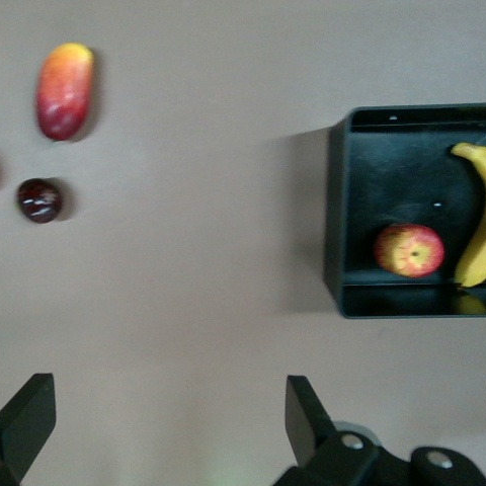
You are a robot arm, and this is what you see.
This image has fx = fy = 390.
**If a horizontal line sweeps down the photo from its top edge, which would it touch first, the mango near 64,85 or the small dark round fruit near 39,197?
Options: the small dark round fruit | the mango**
the mango

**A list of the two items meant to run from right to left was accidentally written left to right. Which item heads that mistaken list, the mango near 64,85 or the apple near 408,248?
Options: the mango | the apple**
the mango

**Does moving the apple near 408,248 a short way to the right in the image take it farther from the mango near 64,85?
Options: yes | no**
yes

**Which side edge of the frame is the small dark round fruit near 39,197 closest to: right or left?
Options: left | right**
left

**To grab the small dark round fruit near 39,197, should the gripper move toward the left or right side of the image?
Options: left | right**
left

